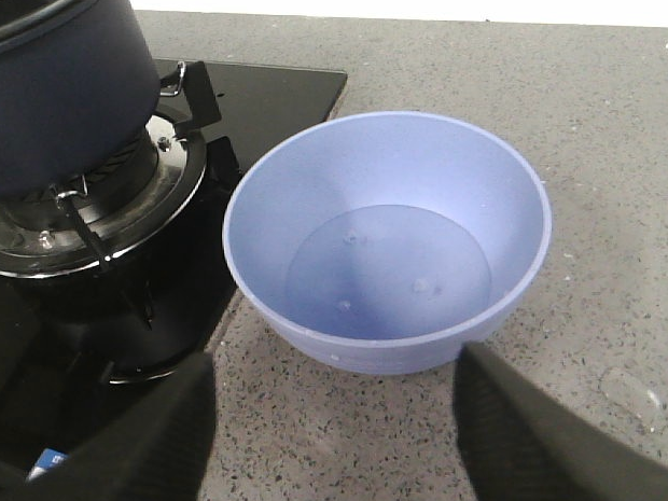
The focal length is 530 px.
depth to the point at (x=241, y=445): 25.7 centimeters
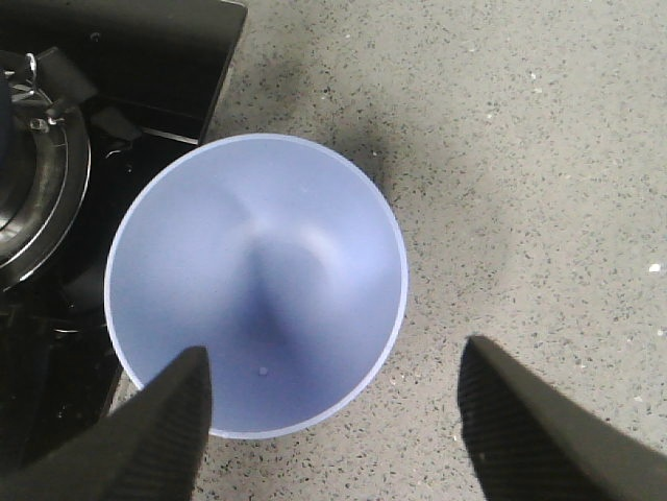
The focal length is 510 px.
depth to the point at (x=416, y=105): 34.6 centimeters
